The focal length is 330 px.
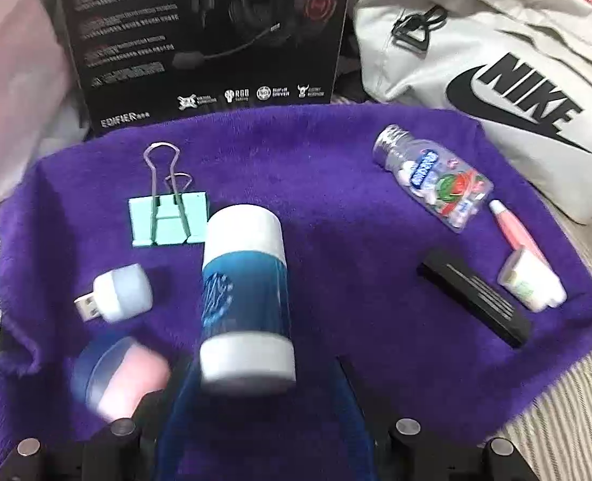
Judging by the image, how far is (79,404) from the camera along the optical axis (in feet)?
0.349

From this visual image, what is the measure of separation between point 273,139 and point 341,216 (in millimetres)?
67

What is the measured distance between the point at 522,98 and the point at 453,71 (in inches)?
2.41

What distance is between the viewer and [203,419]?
0.370ft

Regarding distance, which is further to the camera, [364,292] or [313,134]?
[313,134]

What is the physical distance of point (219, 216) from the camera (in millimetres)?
139

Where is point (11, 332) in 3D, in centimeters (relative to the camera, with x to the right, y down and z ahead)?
(-11.6, 3.4, 9.4)

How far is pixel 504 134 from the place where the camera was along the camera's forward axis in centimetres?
22.9

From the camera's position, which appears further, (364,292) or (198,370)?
(364,292)

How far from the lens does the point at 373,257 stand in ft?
0.571

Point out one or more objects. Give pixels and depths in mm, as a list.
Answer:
- small USB light (120, 292): 123 mm
- purple towel (324, 164): 216 mm
- mint binder clip (168, 221): 159 mm

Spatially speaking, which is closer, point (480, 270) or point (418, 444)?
point (418, 444)

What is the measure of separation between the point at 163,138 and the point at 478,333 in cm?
21.0

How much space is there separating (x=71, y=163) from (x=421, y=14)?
0.286m

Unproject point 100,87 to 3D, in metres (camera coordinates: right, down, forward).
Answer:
(-0.138, -0.117, 0.193)

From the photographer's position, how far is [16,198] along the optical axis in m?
0.137

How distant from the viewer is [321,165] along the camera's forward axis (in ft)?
0.707

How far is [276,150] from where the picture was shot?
209mm
